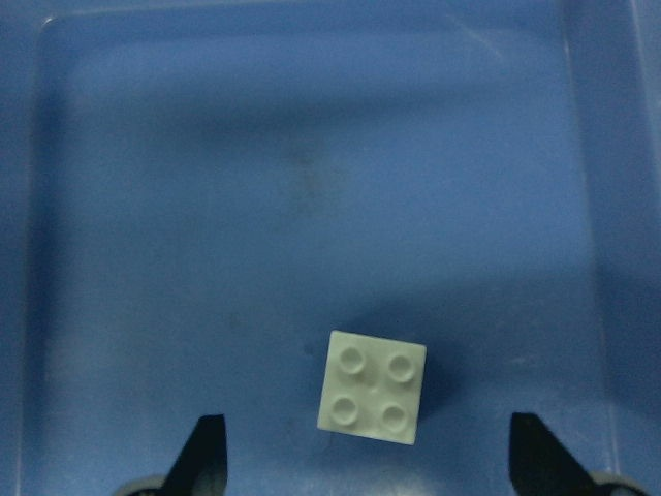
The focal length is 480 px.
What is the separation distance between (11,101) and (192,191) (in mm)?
75

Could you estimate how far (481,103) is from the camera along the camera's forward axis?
0.205m

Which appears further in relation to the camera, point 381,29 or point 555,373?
point 381,29

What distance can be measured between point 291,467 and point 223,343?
56 millimetres

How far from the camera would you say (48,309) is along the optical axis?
19.2 centimetres

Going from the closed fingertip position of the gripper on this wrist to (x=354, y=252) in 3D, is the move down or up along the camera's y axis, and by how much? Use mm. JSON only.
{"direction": "up", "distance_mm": 56}

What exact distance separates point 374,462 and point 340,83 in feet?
0.518

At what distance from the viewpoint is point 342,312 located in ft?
0.639

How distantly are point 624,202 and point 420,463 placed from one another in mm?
127

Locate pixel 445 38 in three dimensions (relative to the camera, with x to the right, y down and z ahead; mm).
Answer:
(48, -91, 209)

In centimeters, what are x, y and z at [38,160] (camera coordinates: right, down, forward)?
(-12.0, -3.5, 19.3)

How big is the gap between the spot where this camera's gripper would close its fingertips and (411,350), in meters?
0.029

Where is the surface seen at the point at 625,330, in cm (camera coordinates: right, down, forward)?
(11.0, 3.1, 18.0)

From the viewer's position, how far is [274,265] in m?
0.198

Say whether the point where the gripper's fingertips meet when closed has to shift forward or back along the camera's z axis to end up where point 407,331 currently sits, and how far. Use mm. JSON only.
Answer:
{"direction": "forward", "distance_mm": 33}

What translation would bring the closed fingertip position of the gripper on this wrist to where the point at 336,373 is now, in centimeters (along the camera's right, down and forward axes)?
(-1.1, -1.3, 1.3)

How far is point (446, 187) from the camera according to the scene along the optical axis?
200mm

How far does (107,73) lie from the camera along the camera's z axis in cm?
21.1

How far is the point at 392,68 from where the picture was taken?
208 millimetres

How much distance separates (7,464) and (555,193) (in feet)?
0.772

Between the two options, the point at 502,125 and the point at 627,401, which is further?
the point at 502,125

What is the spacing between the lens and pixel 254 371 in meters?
0.193

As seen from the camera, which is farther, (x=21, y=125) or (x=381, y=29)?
(x=381, y=29)

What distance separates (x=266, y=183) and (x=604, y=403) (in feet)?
0.531

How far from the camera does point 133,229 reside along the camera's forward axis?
0.659 ft
